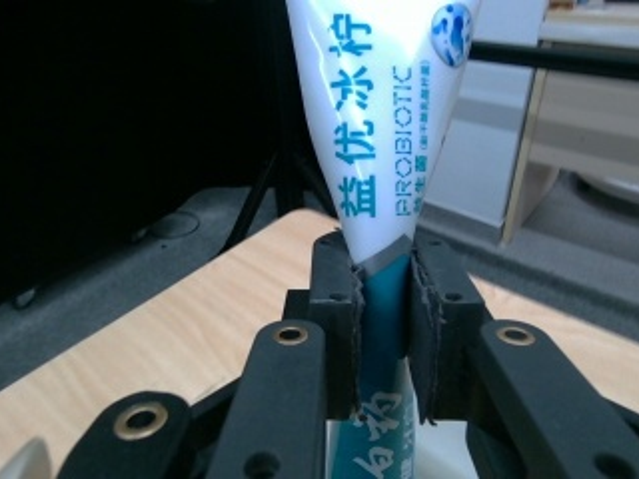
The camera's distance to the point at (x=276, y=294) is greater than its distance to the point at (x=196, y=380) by 0.09 m.
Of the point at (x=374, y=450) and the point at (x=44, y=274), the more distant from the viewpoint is the point at (x=44, y=274).
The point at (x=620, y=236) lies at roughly 1.45 m from the camera.
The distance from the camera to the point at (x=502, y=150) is 1.32 m.
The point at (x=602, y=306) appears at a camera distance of 1.22 m.
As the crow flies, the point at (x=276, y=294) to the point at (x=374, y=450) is 0.39 m.
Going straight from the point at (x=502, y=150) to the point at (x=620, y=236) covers 0.56 m.
